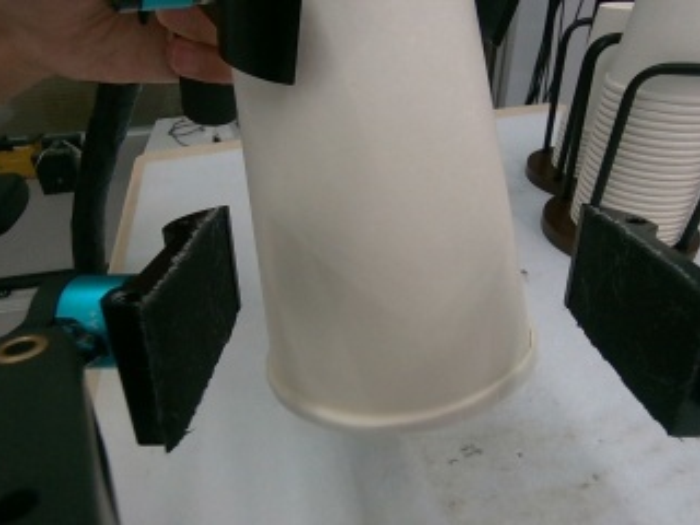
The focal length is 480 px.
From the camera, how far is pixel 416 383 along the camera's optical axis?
114 mm

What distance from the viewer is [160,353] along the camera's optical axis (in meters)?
0.076

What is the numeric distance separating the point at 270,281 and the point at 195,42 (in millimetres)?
111

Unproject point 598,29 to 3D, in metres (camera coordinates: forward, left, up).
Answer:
(0.327, -0.175, 0.164)

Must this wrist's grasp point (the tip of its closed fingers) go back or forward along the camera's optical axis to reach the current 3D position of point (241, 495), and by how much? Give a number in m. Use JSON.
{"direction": "forward", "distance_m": 0.081}

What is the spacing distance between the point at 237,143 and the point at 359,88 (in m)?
0.471

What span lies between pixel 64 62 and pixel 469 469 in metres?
0.238

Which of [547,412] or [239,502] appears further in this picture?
[547,412]

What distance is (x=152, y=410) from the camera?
0.075m

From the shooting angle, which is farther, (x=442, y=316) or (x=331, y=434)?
(x=331, y=434)

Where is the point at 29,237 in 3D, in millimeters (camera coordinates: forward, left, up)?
(1477, 979, 77)

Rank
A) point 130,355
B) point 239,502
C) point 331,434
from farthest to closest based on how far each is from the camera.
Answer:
point 331,434 > point 239,502 > point 130,355

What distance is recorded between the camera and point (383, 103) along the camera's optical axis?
0.098 meters

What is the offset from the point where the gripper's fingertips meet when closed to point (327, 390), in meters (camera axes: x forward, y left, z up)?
(0.007, 0.018, -0.026)

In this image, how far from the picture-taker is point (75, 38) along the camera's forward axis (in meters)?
0.186

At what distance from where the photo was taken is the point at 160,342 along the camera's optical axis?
0.076 m

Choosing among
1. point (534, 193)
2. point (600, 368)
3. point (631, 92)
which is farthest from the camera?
point (534, 193)

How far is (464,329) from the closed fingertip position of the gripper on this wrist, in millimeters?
18

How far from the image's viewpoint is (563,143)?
0.376 metres

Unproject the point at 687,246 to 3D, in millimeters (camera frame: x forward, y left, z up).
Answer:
(309, -227, 11)

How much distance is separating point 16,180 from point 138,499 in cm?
26.7

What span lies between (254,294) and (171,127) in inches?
84.08

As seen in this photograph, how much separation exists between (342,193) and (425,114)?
2.4cm

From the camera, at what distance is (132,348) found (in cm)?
7.3

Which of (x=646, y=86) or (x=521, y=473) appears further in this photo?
(x=646, y=86)

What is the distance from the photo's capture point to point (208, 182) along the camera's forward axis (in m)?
0.451

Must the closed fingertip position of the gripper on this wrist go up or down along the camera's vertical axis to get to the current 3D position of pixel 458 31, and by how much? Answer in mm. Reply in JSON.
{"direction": "up", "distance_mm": 56}
